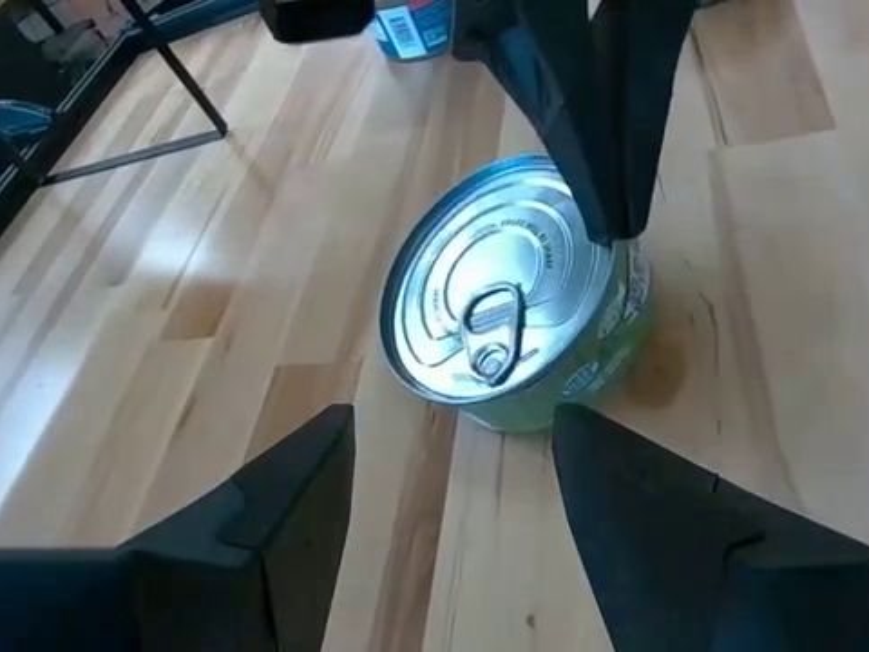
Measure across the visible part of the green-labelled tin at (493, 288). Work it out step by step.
Physical span ≈ 8.3 cm
Endpoints: (423, 219), (603, 395)
Apparent span = sqrt((603 - 423)^2 + (395 - 219)^2) = 252 px
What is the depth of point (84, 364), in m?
0.31
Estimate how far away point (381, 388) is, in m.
0.23
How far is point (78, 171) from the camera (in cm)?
47.5
